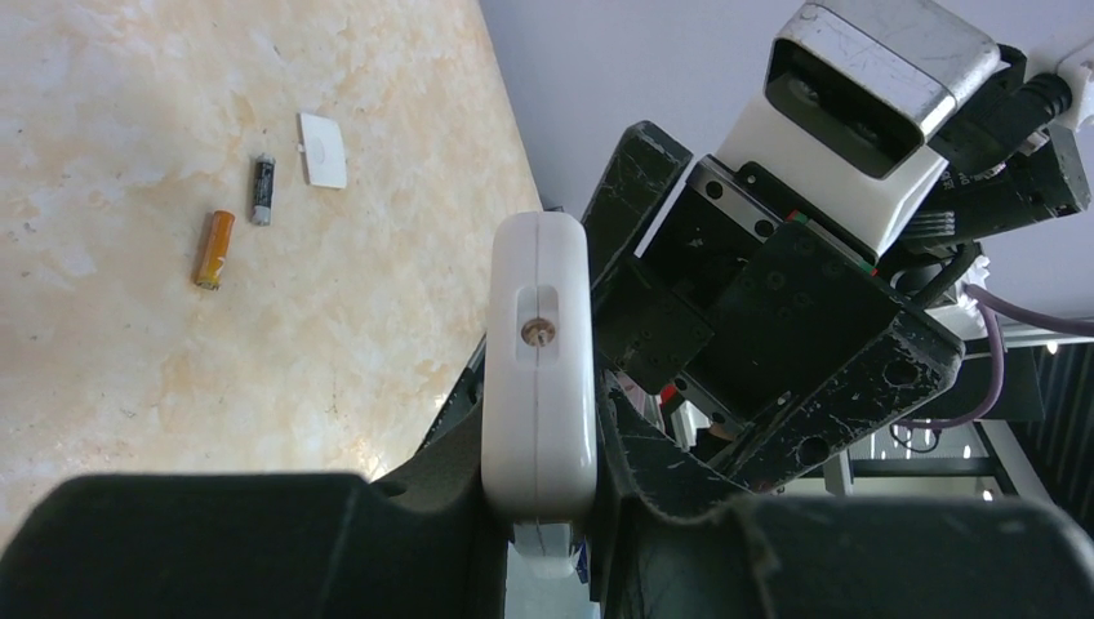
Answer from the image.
Which side edge of the image is the dark battery located at 262,190 not nearer to than the remote, right or left? Return JSON.

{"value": "right"}

Tapping the orange battery located at 213,246 on its right edge sends it which way, toward the centre or away from the centre of the image? Return JSON.

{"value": "away from the centre"}

If the photo is rotated 90 degrees clockwise, which ends up farther right: the dark battery located at 262,190 or the remote? Return JSON.

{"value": "the dark battery"}

If someone looks at this photo as it is, which side, left or right, should they search for the orange battery located at 213,246? Return JSON.

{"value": "left"}

After mirroring the image top-to-bottom, is the dark battery located at 262,190 on the right or left side? Return JSON.

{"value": "left"}

Would it be a mistake to say the remote is farther from the camera than the dark battery located at 262,190? Return JSON.

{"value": "yes"}

